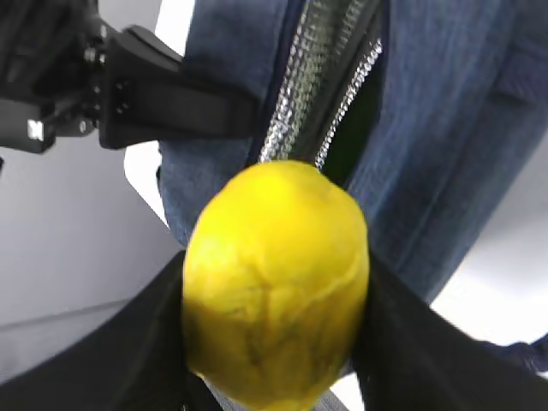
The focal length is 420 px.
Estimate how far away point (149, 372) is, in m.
0.072
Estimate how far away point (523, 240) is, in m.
0.269
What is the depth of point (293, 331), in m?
0.085
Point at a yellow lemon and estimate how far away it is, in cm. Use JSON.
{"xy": [276, 277], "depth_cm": 8.4}
